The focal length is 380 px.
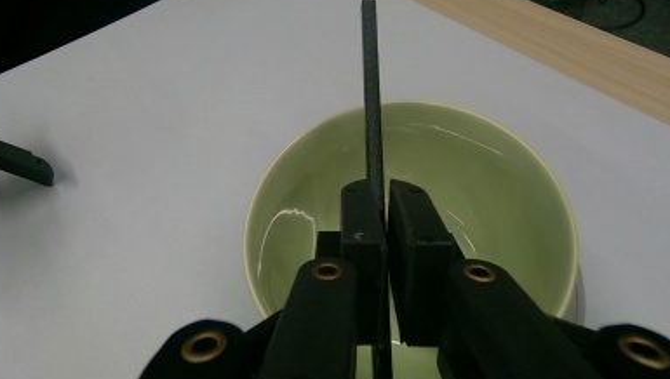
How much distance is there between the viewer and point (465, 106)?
26.3 centimetres

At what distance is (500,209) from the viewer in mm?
170

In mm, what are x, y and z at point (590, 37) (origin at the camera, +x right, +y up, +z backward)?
(222, 132, -319)

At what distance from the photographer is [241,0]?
1.224 ft

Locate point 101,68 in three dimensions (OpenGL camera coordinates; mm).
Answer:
(-209, 109, -339)

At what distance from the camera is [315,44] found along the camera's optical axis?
0.321 m

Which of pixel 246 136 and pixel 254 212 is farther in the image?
pixel 246 136

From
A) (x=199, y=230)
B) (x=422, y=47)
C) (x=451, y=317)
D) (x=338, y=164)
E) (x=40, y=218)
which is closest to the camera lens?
(x=451, y=317)

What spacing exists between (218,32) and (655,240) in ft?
1.181

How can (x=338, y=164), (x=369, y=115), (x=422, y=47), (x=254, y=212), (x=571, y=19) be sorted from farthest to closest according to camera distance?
(x=571, y=19), (x=422, y=47), (x=338, y=164), (x=254, y=212), (x=369, y=115)

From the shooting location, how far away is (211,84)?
0.309m

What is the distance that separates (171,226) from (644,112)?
0.339m

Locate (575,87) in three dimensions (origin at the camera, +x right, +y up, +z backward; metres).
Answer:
(0.169, 0.072, -0.260)

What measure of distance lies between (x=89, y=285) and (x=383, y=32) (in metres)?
0.283

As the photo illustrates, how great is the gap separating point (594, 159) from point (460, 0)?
0.733 feet

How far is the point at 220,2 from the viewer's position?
0.376m

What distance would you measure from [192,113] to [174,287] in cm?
13.9

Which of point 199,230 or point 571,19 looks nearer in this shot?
point 199,230

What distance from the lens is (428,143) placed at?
0.603 feet

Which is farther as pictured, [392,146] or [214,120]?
[214,120]

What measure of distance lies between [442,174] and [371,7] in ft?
0.281

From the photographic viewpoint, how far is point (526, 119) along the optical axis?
0.821ft

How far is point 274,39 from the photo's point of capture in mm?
332
